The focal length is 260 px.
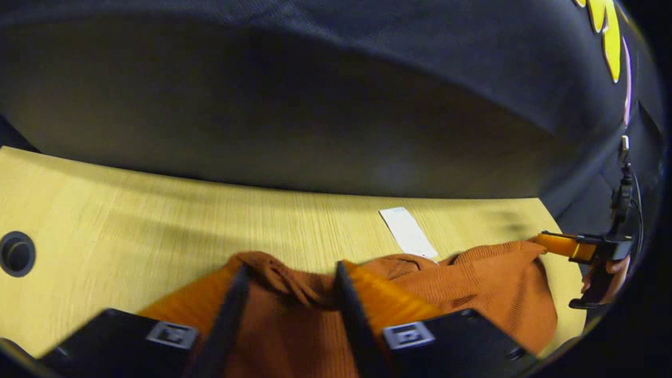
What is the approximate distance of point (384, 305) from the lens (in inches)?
3.90

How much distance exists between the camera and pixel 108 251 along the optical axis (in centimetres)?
12.5

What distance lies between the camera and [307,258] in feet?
0.66

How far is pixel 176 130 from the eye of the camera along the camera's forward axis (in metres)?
0.15

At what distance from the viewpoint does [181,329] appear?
0.199 feet

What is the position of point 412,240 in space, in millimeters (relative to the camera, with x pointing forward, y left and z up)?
(260, -82, -63)

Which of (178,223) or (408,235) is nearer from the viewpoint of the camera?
(178,223)

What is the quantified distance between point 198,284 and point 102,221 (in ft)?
0.41

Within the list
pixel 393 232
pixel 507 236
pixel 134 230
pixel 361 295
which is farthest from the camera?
pixel 507 236

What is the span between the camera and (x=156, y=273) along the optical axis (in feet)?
0.45

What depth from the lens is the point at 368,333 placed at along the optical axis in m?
0.08

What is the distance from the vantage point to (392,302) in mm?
102

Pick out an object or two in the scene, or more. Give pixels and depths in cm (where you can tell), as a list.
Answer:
- wooden table (125,229): 14.5 cm
- white tag (408,231): 26.6 cm
- rust-orange garment (300,348)

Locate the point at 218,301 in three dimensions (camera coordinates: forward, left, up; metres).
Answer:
(0.094, 0.049, -0.058)

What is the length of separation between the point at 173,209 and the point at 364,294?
165 mm

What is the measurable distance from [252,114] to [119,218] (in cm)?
14.5

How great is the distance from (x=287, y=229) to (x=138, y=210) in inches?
5.06

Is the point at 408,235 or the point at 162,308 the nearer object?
the point at 162,308
